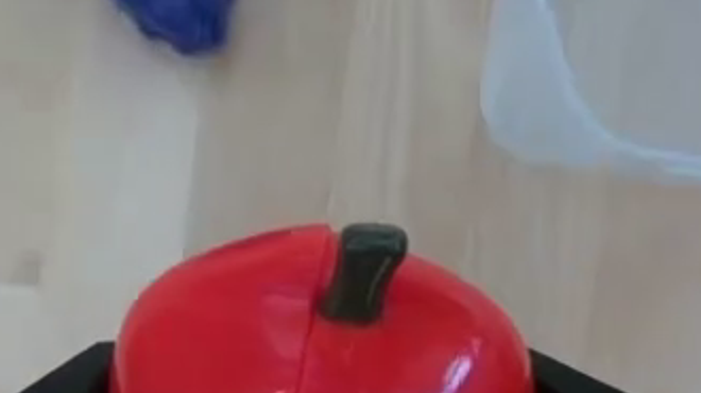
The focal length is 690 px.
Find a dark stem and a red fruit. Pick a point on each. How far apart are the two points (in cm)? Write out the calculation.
Dark stem: pixel (372, 245), depth ≈ 7.8 cm
Red fruit: pixel (321, 377), depth ≈ 7.8 cm
Offset in the image plane ≈ 1.6 cm
Depth offset = 7.8 - 7.8 = 0.0 cm
Distance = √(offset in the image plane² + depth offset²) = √(1.6² + 0.0²) = 1.6 cm
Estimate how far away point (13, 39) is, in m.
0.233
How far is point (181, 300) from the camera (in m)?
0.088
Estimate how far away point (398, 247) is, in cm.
7.8
